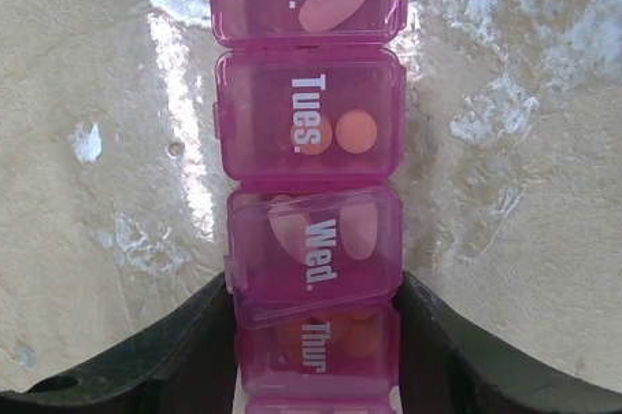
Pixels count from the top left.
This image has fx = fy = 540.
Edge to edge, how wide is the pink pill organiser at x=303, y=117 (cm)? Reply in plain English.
It's about 2.8 cm across.
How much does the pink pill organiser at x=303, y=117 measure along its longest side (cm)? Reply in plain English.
Best guess, 4.0 cm.
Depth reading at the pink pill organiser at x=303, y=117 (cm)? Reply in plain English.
Depth: 11.3 cm.
